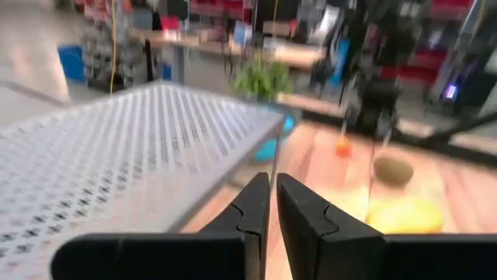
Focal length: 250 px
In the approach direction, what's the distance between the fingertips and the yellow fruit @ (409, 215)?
20.5 centimeters
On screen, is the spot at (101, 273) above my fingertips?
No
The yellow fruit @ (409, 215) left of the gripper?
No
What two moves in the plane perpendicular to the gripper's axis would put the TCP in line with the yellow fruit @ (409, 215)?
21.7 centimeters right, 16.4 centimeters down
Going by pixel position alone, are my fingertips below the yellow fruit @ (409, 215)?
No
